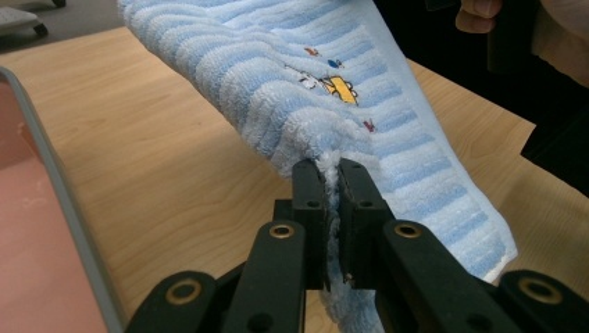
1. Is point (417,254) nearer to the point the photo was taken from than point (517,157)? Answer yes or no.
yes
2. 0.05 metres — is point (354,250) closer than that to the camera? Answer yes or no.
no
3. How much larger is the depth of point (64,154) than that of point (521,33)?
0.078 metres
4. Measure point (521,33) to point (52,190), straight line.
0.364 metres
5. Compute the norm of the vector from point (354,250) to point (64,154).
0.298 metres
